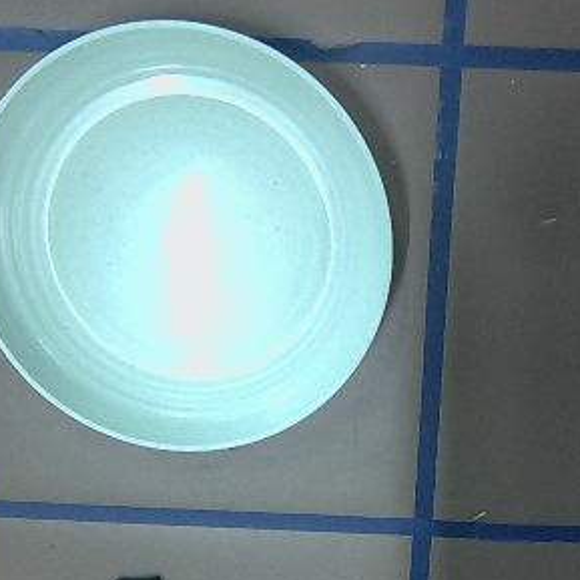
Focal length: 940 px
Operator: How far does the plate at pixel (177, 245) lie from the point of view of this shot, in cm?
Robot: 44.6 cm.
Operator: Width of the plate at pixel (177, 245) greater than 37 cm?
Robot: Nope.
